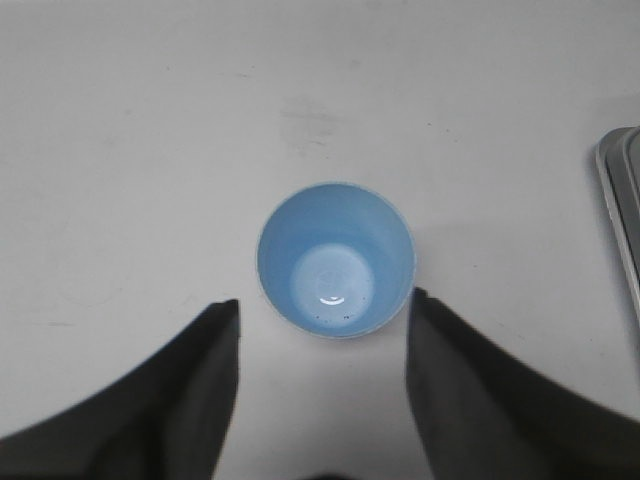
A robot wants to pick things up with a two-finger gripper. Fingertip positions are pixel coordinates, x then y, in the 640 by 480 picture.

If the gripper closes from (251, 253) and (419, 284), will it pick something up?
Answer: Yes

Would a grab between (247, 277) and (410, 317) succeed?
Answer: Yes

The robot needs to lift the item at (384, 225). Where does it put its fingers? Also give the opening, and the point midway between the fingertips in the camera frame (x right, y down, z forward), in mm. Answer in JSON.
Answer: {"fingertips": [[250, 254], [419, 277]], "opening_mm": 90, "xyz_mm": [7, 25, 259]}

